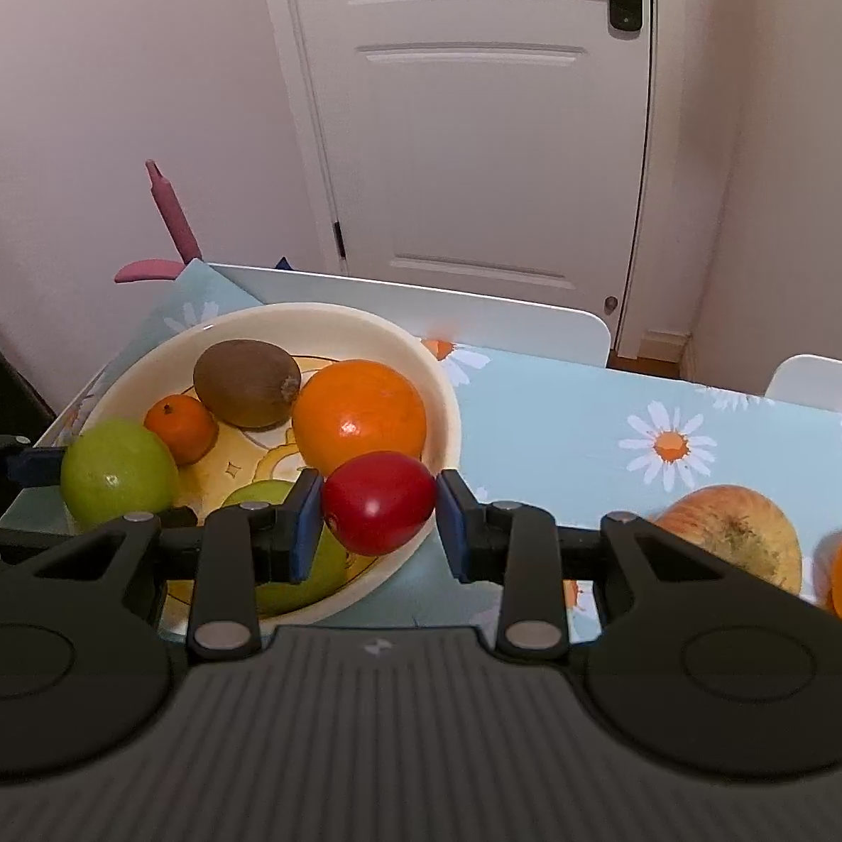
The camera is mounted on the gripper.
Input: Would a gripper entering from the right border of the photo reach the yellow-red apple sooner than one entering from the left border?
(1) yes (2) no
Output: 1
Input: If the camera panned right, would the yellow-red apple's distance from the centre of the view grow?
(1) yes (2) no
Output: 2
